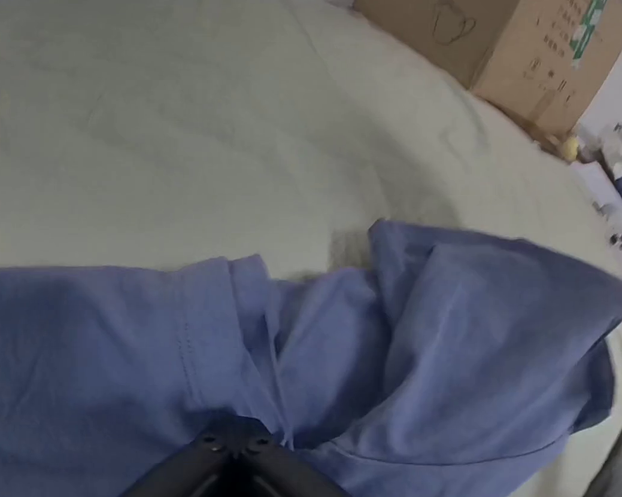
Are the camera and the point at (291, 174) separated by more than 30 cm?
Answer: nope
